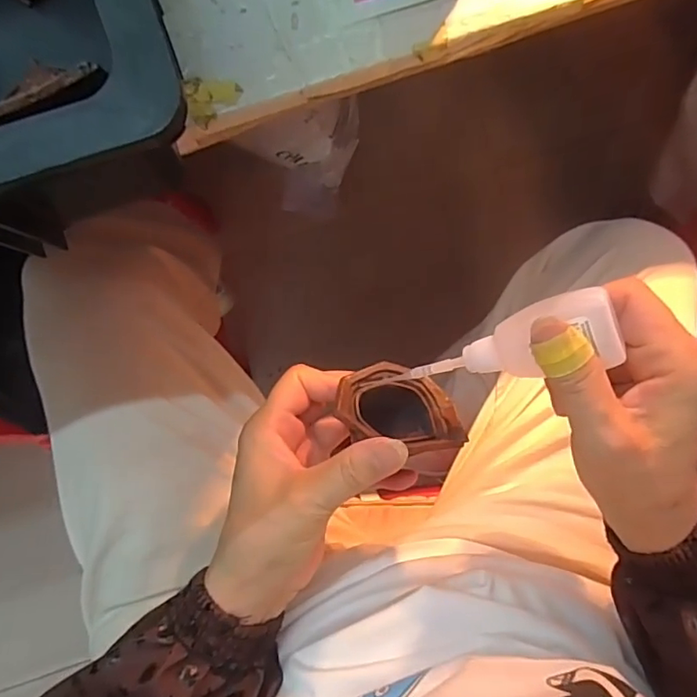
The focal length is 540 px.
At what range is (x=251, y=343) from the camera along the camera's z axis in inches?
34.70

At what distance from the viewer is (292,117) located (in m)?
0.804

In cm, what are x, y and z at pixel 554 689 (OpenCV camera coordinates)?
(8.3, 13.7, 21.6)

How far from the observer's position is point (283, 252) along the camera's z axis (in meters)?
0.901

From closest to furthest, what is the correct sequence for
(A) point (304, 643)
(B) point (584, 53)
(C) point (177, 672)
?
(C) point (177, 672) → (A) point (304, 643) → (B) point (584, 53)

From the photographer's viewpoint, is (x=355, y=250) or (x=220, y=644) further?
(x=355, y=250)

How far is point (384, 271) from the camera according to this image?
0.907 metres

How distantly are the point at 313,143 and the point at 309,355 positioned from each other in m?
0.338

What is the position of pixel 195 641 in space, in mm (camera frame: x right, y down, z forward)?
(-73, 139, 255)

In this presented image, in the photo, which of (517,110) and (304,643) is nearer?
(304,643)

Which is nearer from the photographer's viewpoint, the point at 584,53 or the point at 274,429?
the point at 274,429

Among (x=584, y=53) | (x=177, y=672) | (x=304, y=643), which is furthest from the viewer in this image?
(x=584, y=53)

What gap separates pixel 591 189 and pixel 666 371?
83.4 centimetres

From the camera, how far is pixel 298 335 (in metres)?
0.895

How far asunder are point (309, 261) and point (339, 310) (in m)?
0.096

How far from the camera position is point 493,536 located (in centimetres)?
35.6

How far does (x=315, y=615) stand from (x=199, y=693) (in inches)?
3.02

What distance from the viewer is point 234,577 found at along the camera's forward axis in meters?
0.257

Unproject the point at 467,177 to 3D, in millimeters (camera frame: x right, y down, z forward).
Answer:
(203, -291, 912)

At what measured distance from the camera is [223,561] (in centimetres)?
26.2

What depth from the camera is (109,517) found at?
325mm

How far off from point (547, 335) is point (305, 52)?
0.563 feet

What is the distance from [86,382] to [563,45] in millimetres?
869
